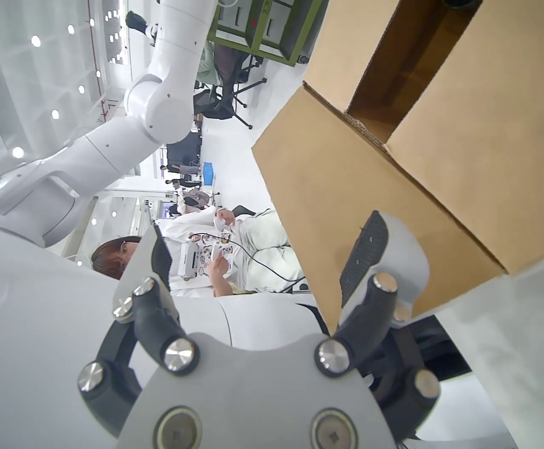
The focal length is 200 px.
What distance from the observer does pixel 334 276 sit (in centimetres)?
18.1

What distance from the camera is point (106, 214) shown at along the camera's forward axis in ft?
16.97

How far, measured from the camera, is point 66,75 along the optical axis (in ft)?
13.56

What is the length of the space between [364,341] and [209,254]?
102.4cm

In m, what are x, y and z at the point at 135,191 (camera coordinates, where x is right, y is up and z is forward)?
(-3.308, 0.665, 5.167)

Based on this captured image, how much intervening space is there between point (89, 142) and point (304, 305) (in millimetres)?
497

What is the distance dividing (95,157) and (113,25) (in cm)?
695.6

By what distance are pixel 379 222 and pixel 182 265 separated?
100.1 centimetres

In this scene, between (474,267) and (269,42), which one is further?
(269,42)

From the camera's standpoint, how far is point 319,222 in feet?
0.68

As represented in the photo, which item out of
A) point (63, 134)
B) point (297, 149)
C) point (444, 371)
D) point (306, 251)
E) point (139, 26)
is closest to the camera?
point (306, 251)

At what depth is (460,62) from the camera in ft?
0.36

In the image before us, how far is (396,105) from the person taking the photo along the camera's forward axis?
0.30m

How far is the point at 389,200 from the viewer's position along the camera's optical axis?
6.33 inches

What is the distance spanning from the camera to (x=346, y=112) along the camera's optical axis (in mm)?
215

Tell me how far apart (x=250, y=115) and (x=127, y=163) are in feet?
8.48

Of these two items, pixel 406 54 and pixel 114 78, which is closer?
pixel 406 54

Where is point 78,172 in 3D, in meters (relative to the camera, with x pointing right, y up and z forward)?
(-0.320, 0.077, 0.337)

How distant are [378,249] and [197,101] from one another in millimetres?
2843

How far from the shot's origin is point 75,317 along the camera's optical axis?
204 millimetres

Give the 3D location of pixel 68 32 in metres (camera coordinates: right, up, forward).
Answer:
(-4.262, 4.040, 3.854)

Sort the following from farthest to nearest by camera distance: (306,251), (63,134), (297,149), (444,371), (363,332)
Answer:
(63,134) > (444,371) > (297,149) > (306,251) > (363,332)

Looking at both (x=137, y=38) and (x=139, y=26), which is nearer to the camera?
(x=139, y=26)
